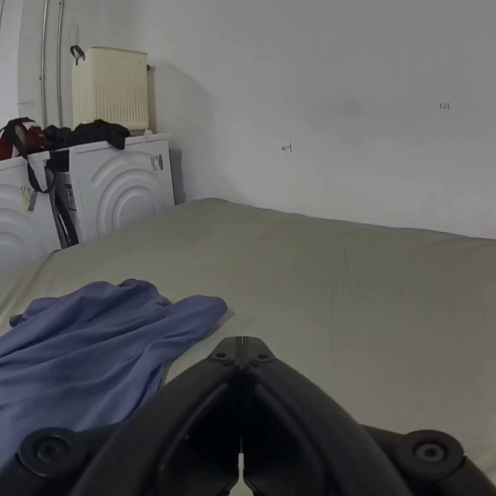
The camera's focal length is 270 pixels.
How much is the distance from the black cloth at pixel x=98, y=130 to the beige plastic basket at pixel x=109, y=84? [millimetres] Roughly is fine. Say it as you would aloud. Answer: Three hundred thirty-four millimetres.
